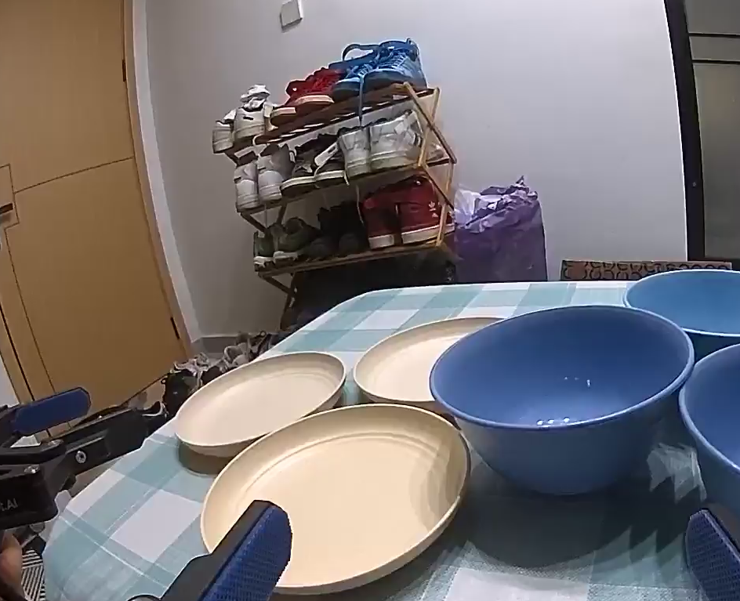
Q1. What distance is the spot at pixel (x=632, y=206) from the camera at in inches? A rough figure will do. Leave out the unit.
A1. 46

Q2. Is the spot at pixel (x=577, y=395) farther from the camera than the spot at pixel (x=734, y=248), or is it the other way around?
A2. spot at pixel (x=734, y=248)

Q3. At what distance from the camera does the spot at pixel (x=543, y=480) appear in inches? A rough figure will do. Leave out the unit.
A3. 9

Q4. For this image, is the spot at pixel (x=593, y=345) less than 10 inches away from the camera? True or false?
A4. false

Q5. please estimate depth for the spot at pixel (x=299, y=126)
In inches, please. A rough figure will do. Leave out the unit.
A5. 53

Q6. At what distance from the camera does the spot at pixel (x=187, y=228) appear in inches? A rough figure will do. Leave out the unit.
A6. 86

